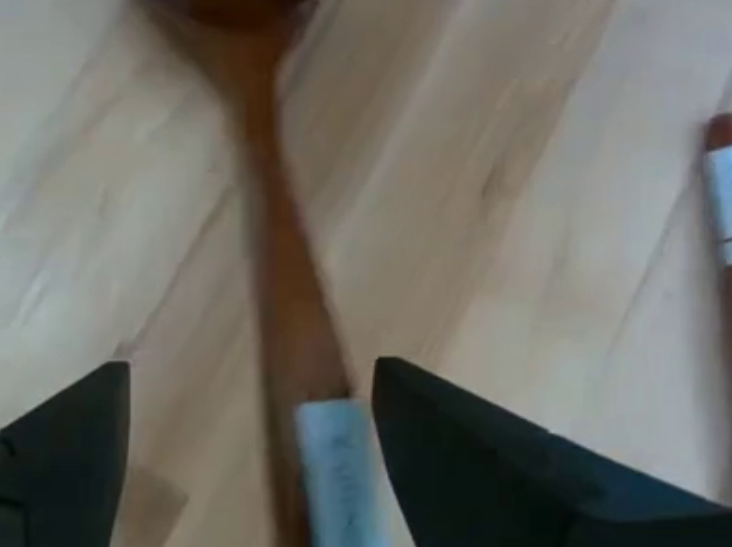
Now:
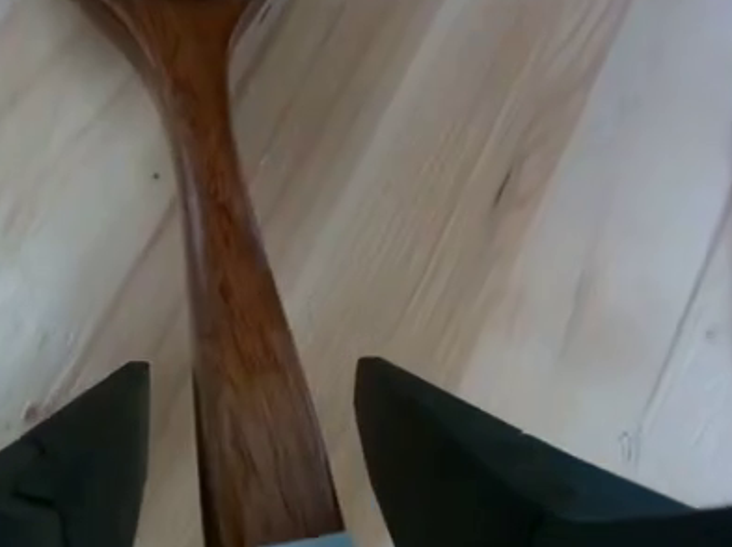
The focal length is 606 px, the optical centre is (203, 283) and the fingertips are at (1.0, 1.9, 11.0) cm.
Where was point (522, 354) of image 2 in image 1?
[508, 311]
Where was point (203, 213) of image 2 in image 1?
[259, 206]
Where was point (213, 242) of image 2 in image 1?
[266, 230]
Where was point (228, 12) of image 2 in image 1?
[276, 43]
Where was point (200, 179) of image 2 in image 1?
[256, 179]
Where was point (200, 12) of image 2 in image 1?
[254, 42]
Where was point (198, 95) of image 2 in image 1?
[252, 112]
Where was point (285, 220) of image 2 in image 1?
[319, 204]
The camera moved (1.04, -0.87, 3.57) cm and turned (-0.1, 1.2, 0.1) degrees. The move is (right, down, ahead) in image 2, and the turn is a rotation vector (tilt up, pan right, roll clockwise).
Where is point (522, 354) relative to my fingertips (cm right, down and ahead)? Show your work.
Match in image 1: (508, 311)
Lens distortion: small
Corrected for the turn = (508, 311) rotated by (0.1, -1.2, -0.1) degrees = (492, 309)
Disparity in y = 309 - 354 = -45 px
Pixels from centre = 309 - 283 = 26 px
Depth = (focal length * move down - pixels from centre * move ahead) / disparity = (606 * (-0.87) - 26 * 3.57) / (-45) = (-527.22 - 92.82) / (-45) = -620.04 / (-45) = 13.8 cm
Right of the camera = (x - centre x) * depth / focal length = (522 - 203) * 13.8 / 606 = 7.3 cm
Down from the camera = (y - centre y) * depth / focal length = (354 - 283) * 13.8 / 606 = 1.6 cm
From the fingertips = (right, down, depth) - fingertips = (7.3, 1.6, 13.8) - (1.0, 1.9, 11.0) = (6.3, -0.3, 2.8) cm
Between the fingers? no
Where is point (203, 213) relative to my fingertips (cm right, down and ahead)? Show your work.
Match in image 1: (259, 206)
Lens distortion: small
Corrected for the turn = (259, 206) rotated by (0.1, -1.2, -0.1) degrees = (246, 205)
Disparity in x = 246 - 203 = 43 px
Pixels from centre = 246 - 203 = 43 px
Depth = (focal length * move right - pixels from centre * move ahead) / disparity = (606 * 1.04 - 43 * 3.57) / 43 = (630.24 - 153.51) / 43 = 476.73 / 43 = 11.1 cm
Right of the camera = (x - centre x) * depth / focal length = (203 - 203) * 11.1 / 606 = 0.0 cm
Down from the camera = (y - centre y) * depth / focal length = (213 - 283) * 11.1 / 606 = -1.3 cm
From the fingertips = (right, down, depth) - fingertips = (0.0, -1.3, 11.1) - (1.0, 1.9, 11.0) = (-1.0, -3.2, 0.1) cm
Between the fingers? no
